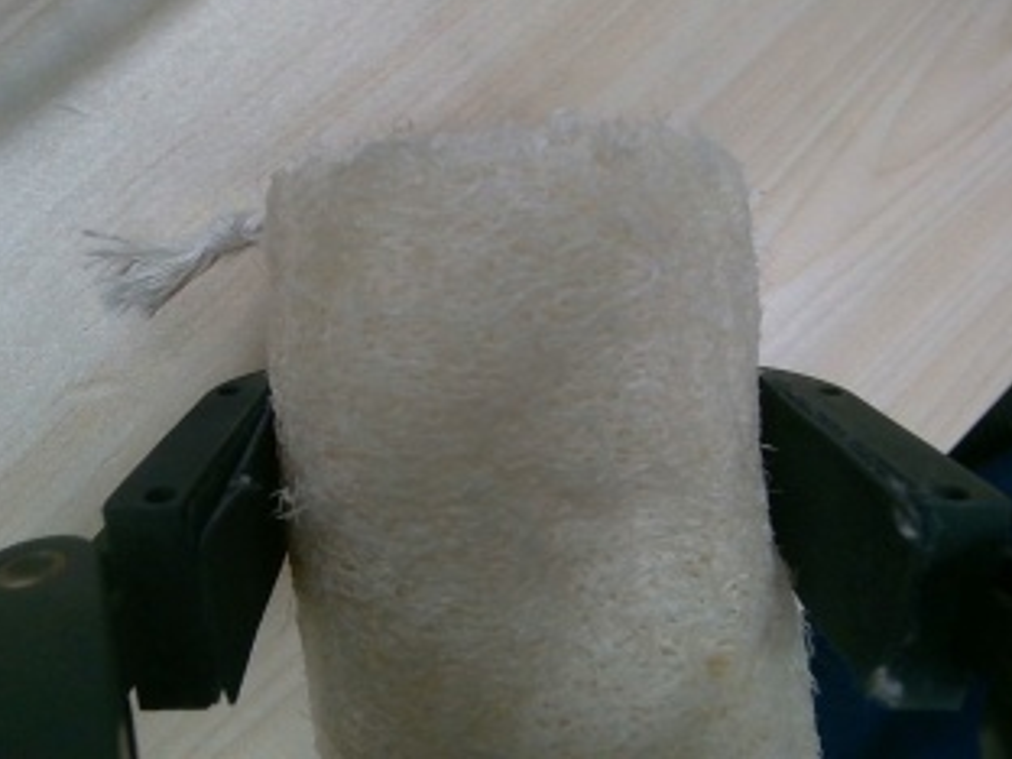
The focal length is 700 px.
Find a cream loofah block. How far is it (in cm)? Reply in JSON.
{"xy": [546, 614], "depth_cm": 7.2}
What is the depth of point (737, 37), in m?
0.134
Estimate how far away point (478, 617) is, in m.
0.073
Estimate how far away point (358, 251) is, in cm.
7.4
